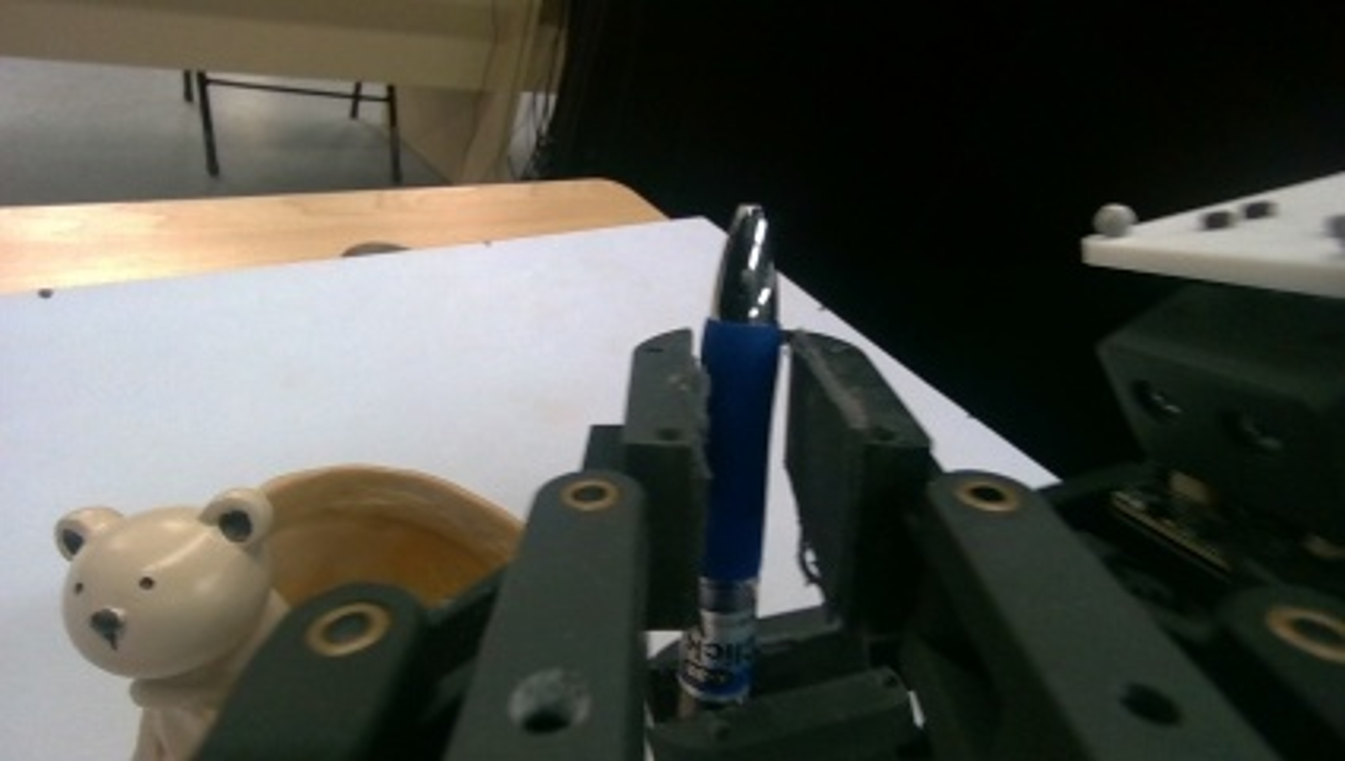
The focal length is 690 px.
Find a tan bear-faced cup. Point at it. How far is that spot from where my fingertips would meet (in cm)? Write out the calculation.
Where the fingertips would meet: pixel (733, 392), depth: about 11.2 cm
Tan bear-faced cup: pixel (188, 578), depth: about 10.1 cm
Forward = object depth - fingertip depth = 10.1 - 11.2 = -1.1 cm
Right of the fingertips: about -8.2 cm
Down from the fingertips: about 2.7 cm
Straight-line distance = sqrt(forward^2 + right^2 + down^2) = sqrt((-1.1)^2 + (-8.2)^2 + 2.7^2) = 8.7 cm
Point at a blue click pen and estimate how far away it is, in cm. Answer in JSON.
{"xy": [740, 340], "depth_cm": 9.5}
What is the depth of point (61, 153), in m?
1.483
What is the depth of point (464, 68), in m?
1.601
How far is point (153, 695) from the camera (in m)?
0.109
